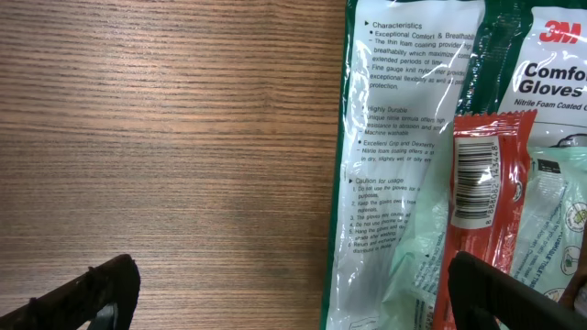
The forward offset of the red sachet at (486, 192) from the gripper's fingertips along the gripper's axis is 1.4 cm.
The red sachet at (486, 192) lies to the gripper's right.
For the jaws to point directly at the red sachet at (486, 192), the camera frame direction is up.
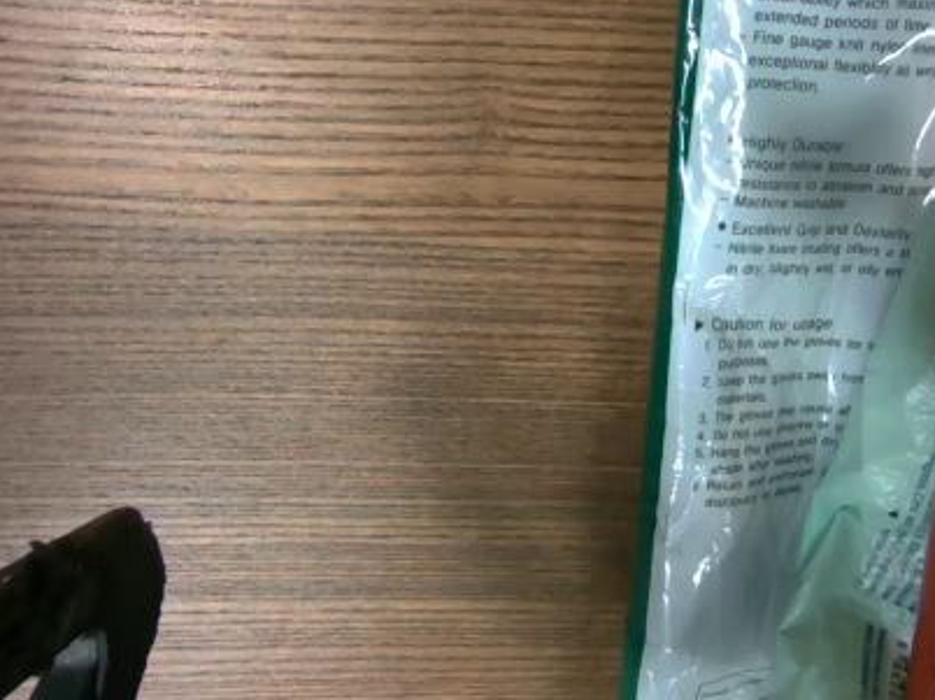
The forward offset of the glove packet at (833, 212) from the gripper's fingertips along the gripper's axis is 5.5 cm.
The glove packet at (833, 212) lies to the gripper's right.
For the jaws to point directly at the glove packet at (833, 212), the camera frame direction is up.
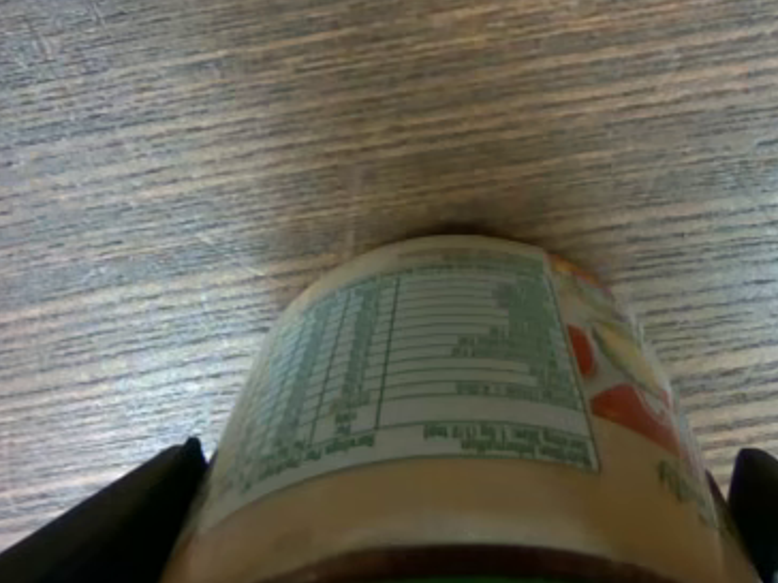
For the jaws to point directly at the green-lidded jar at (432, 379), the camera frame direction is up.
